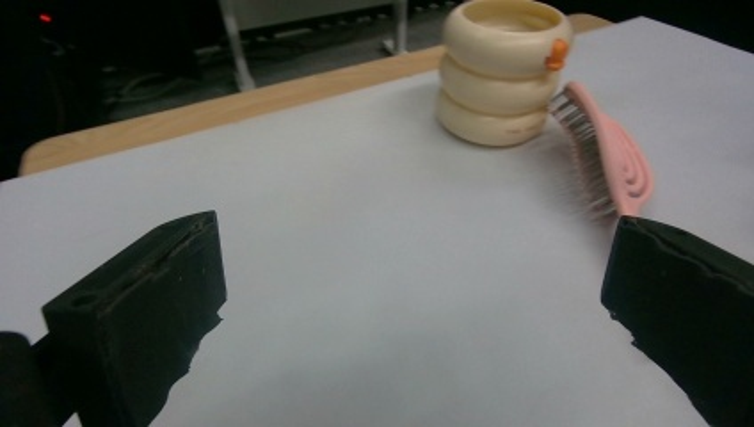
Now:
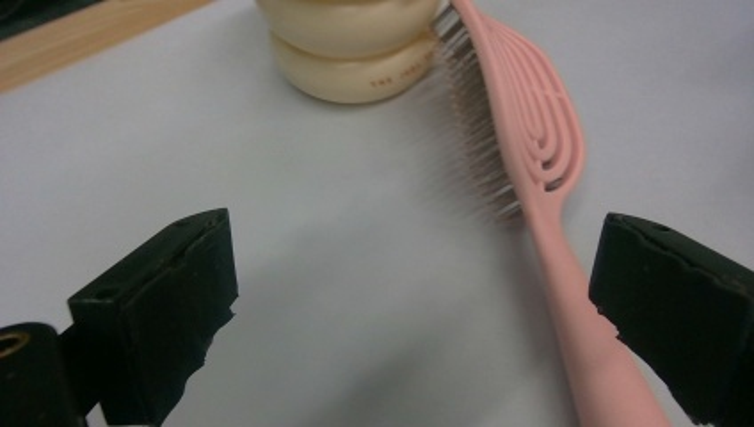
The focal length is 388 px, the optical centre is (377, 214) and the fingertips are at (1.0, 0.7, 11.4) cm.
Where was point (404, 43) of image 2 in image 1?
[530, 110]
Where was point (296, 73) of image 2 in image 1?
[453, 121]
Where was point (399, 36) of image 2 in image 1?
[528, 105]
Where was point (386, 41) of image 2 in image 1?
[520, 107]
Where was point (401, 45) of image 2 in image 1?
[528, 111]
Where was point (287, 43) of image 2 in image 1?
[452, 102]
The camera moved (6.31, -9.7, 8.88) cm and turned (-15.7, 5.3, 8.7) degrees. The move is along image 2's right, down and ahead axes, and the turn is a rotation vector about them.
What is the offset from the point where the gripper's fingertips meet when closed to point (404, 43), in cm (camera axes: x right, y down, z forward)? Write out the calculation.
In image 1: (530, 110)
Lens distortion: small
With the camera's turn undone = (530, 110) rotated by (15.7, -5.3, -8.7) degrees = (479, -33)
Shift in y = -33 - 43 = -76 px
Pixels from centre = -33 - 214 = -247 px
Depth = (focal length · move down - pixels from centre · move ahead) / shift = (388 · (-9.7) - (-247) · 8.88) / (-76) = (-3763.6 - (-2193.36)) / (-76) = -1570.24 / (-76) = 20.7 cm
Right of the camera = (x - centre x) · depth / focal length = (404 - 377) · 20.7 / 388 = 1.4 cm
Down from the camera = (y - centre y) · depth / focal length = (43 - 214) · 20.7 / 388 = -9.1 cm
From the fingertips = (right, down, depth) - fingertips = (1.4, -9.1, 20.7) - (1.0, 0.7, 11.4) = (0.4, -9.8, 9.3) cm
Between the fingers? no
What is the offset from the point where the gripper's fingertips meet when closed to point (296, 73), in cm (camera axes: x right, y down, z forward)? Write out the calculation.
In image 1: (453, 121)
Lens distortion: small
With the camera's turn undone = (453, 121) rotated by (15.7, -5.3, -8.7) degrees = (398, -9)
Shift in x = 398 - 296 = 102 px
Pixels from centre = 398 - 377 = 21 px
Depth = (focal length · move right - pixels from centre · move ahead) / shift = (388 · 6.31 - 21 · 8.88) / 102 = (2448.28 - 186.48) / 102 = 2261.8 / 102 = 22.2 cm
Right of the camera = (x - centre x) · depth / focal length = (296 - 377) · 22.2 / 388 = -4.6 cm
Down from the camera = (y - centre y) · depth / focal length = (73 - 214) · 22.2 / 388 = -8.1 cm
From the fingertips = (right, down, depth) - fingertips = (-4.6, -8.1, 22.2) - (1.0, 0.7, 11.4) = (-5.6, -8.8, 10.8) cm
Between the fingers? no
